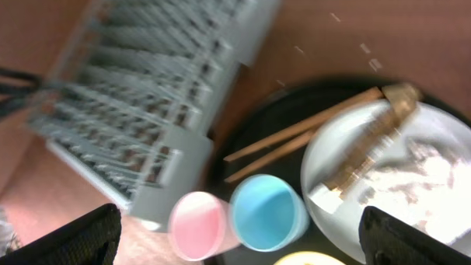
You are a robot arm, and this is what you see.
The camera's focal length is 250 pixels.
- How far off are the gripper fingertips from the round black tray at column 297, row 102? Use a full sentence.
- The round black tray lies roughly 0.315m from the fingertips.
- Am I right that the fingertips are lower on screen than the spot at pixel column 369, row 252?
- Nope.
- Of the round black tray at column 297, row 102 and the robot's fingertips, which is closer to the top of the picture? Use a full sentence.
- The round black tray at column 297, row 102 is nearer the top of the picture than the robot's fingertips.
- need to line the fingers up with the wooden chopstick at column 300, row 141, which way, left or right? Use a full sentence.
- Relative to the gripper, the wooden chopstick at column 300, row 141 is on the right.
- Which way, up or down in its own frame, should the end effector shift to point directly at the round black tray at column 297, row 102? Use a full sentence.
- To aim directly at the round black tray at column 297, row 102, the end effector must shift, in its own frame, down.
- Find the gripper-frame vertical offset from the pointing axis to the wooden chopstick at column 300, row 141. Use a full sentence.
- For the arm to point straight at the wooden chopstick at column 300, row 141, its up/down shift in the gripper's frame is 0.099m down.
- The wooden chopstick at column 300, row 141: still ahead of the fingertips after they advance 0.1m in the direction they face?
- yep
